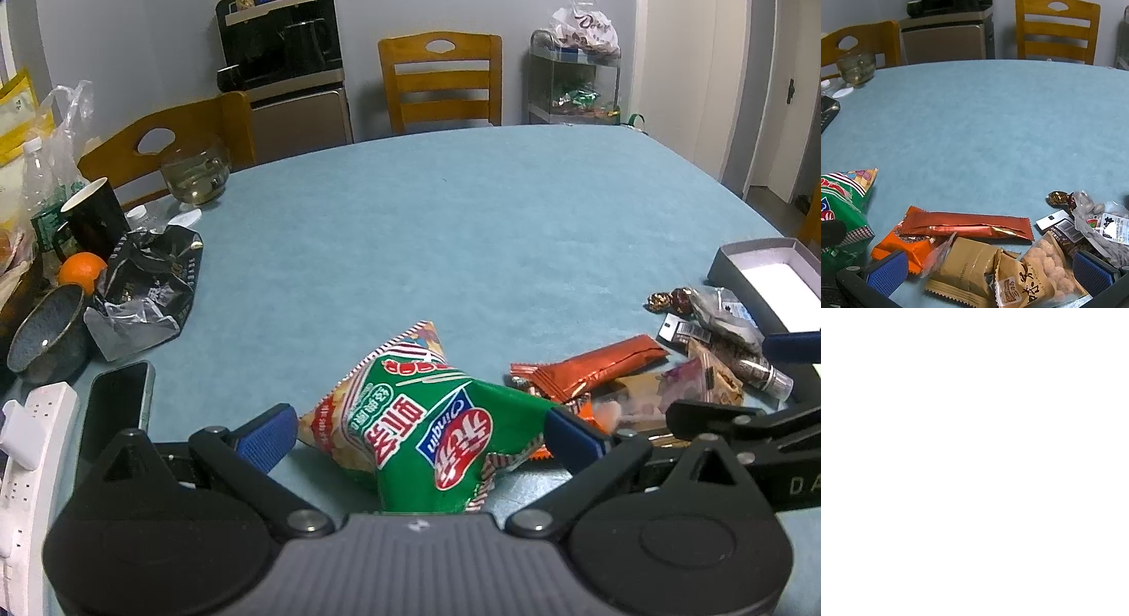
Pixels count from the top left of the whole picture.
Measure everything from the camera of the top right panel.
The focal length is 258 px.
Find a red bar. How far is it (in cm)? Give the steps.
Location: (969, 225)
Edge pixels: (902, 222), (1031, 229)
Size in the image = √((1031 − 902)² + (229 − 222)²) = 129 px
Physical size ≈ 12.4 cm
Distance = focal length × physical size ÷ size in the image = 258 × 12.4 ÷ 129 = 24.8 cm
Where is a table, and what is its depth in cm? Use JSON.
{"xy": [1003, 120], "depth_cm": 39.2}
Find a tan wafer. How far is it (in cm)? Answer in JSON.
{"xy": [965, 268], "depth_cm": 19.1}
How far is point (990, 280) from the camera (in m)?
0.188
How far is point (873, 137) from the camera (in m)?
0.388
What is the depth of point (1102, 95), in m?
0.457
